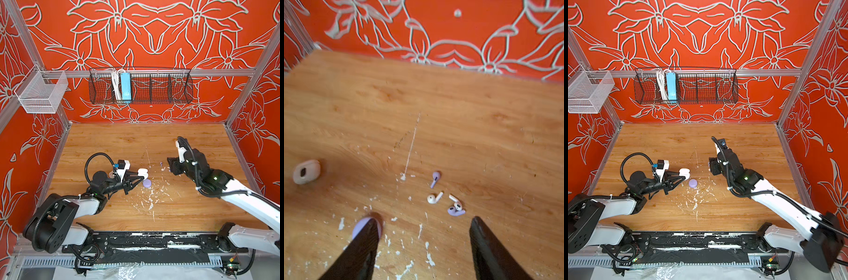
Q: Would a 8 cm advance of the TCP along its approach vector fall short of the white bud at pixel (x=433, y=198)?
A: yep
Q: is the lavender bud at pixel (x=455, y=212) more right than the gripper fingers
A: yep
Q: Going 30 cm along the direction the fingers point: short of the lavender bud at pixel (x=455, y=212) still?
A: nope
Q: For the white bud at pixel (x=433, y=198), what's the left/right correction for the gripper, in centimeters?
A: right: 2.0 cm
